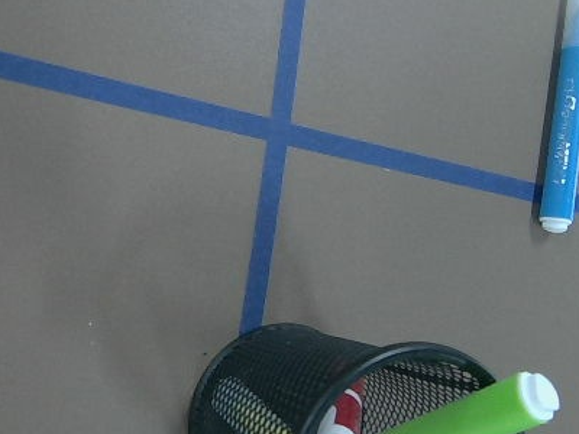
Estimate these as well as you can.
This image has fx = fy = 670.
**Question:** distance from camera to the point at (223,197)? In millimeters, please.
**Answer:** 282 mm

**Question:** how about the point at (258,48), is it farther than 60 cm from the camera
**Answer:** nope

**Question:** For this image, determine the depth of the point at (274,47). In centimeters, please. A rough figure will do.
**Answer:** 30 cm

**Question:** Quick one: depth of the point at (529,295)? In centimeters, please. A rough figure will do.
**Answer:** 35 cm

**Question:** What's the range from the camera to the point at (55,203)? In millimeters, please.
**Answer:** 252 mm

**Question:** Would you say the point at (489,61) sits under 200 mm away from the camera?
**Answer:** nope

